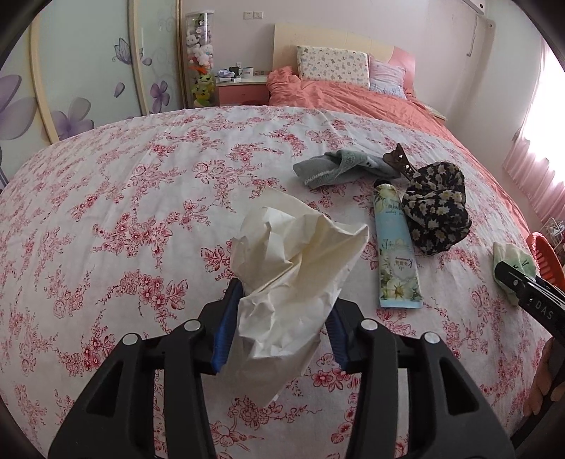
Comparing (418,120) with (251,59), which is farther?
(251,59)

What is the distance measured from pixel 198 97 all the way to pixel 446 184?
214.8 centimetres

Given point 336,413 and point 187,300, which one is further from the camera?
point 187,300

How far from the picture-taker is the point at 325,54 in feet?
4.569

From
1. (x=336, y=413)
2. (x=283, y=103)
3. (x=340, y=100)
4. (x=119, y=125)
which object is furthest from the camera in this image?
(x=340, y=100)

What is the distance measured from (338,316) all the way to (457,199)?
12.8 cm

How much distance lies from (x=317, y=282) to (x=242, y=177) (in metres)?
0.136

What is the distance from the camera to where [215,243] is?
5.81 inches

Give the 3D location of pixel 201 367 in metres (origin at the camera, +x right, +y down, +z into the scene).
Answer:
(-0.027, 0.047, 0.060)

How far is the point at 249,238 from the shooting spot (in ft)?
0.339

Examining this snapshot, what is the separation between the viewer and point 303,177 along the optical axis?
185 millimetres

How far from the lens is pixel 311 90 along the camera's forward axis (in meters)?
1.281

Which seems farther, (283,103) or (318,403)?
(283,103)

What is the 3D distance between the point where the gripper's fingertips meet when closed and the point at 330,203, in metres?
0.087

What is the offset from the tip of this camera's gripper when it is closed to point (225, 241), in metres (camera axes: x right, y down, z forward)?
(-0.039, -0.027, 0.019)

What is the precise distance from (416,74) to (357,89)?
3.627 ft

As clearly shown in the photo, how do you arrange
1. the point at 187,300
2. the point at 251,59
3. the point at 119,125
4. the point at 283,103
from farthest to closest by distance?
the point at 251,59 → the point at 283,103 → the point at 119,125 → the point at 187,300

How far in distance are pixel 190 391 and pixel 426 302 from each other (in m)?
0.153

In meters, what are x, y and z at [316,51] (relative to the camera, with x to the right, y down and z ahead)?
(0.305, -1.539, 1.378)

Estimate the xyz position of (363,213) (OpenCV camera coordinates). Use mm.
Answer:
(70, -15, 177)

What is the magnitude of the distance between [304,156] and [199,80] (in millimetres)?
1955

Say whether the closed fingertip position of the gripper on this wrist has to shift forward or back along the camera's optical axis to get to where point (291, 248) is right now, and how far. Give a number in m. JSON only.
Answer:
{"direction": "back", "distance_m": 0.033}

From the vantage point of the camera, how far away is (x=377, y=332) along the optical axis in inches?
2.73

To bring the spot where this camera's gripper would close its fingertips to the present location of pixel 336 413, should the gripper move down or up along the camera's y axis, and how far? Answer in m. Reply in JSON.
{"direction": "down", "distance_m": 0.062}

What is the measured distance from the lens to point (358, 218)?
173mm

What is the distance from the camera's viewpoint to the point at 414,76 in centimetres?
166.2

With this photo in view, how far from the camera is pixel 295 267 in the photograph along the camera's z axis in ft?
0.308
